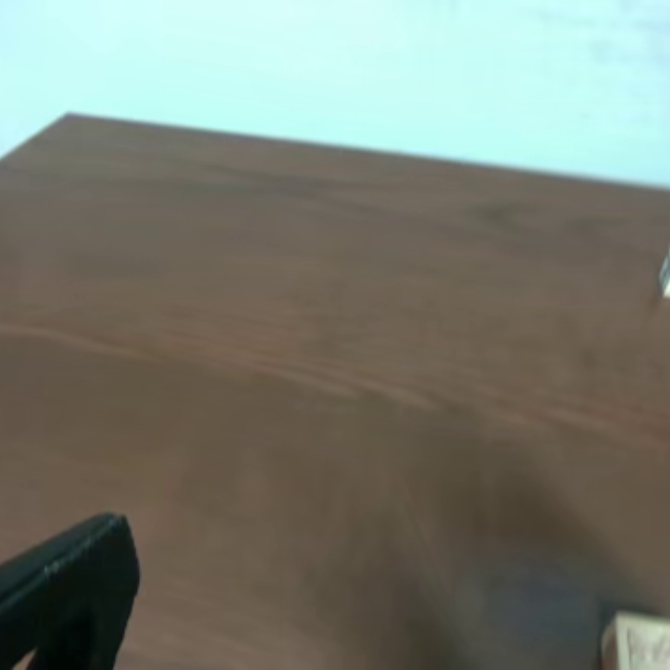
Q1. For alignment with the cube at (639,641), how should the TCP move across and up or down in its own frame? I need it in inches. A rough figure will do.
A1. 4 inches right, then 7 inches down

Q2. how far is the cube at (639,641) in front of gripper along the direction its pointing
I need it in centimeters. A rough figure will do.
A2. Approximately 12 centimeters

